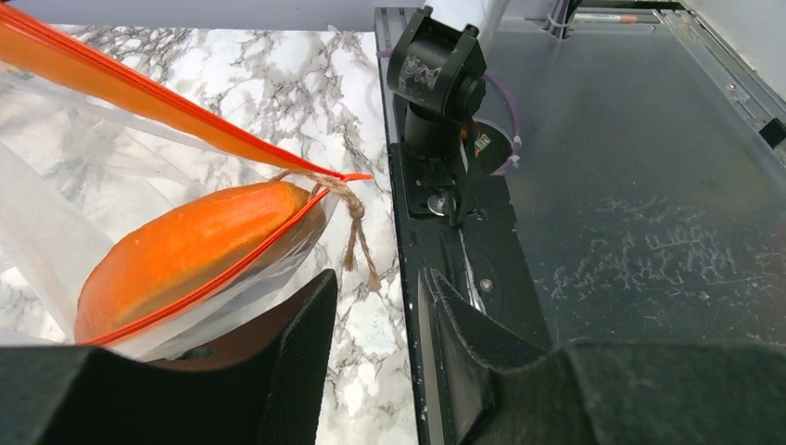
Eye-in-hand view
Q1. Are the gripper fingertips closer than 20 centimetres to the bag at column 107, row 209?
A1. Nope

